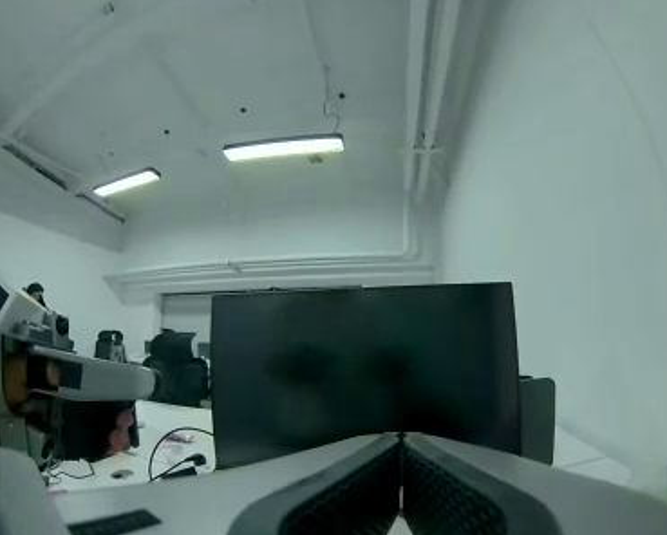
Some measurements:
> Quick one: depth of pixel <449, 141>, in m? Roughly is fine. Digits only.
2.6
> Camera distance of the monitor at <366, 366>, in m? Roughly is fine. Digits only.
0.5
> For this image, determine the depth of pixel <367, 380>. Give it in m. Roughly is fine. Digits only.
0.5
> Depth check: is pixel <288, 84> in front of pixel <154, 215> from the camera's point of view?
Yes.
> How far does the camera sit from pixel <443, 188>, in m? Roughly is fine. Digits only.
3.0
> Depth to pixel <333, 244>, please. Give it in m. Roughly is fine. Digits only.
3.6
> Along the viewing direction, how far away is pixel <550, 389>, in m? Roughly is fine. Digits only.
0.4
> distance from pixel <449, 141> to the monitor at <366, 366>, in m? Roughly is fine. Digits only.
2.8
